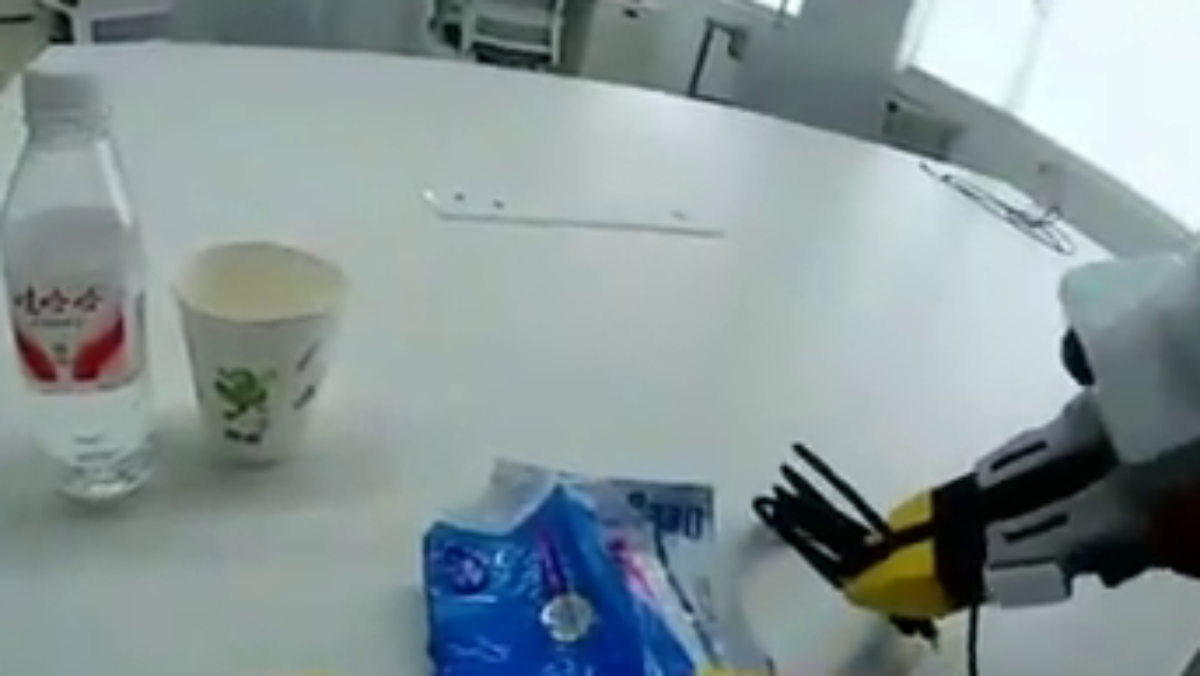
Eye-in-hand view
[request] If this camera image were flipped horizontally twice, which side of the paper cup would the thin flat strip be on: left or right?
[reply] right
[request] If a person has spotted the paper cup, is looking leftward in the picture the right advice for finding the thin flat strip?
[reply] no
[request] If the two objects were actually the same size, which would look bigger in the image, the thin flat strip or the paper cup?
[reply] the paper cup
[request] With only the camera's flash lighting them and equally reflective surfaces, which should I tell someone will look dimmer, the thin flat strip or the paper cup?
[reply] the thin flat strip
